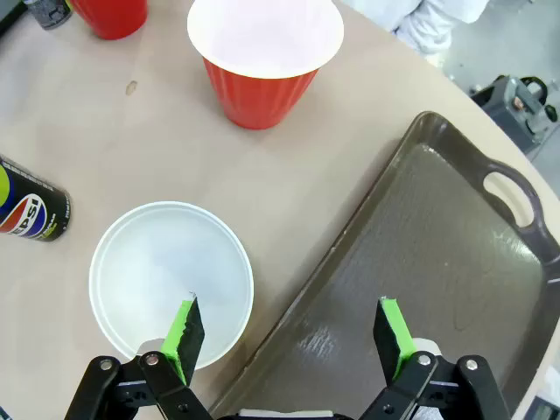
distance from camera to the pale grey-blue round bowl located at x=166, y=271?
Answer:
The distance between the lens and the pale grey-blue round bowl located at x=166, y=271 is 9.5 inches.
What's the z-distance of the surface at x=473, y=180 from the camera?
Answer:
From the look of it, the surface at x=473, y=180 is 11.1 inches from the camera.
Distance between the surface at x=71, y=200 and the pale grey-blue round bowl located at x=166, y=271 please
Answer:
The distance from the surface at x=71, y=200 to the pale grey-blue round bowl located at x=166, y=271 is 4.4 inches.
Relative to the camera, is the surface at x=93, y=276 nearer than the surface at x=513, y=319? (yes/no)
Answer:
Yes
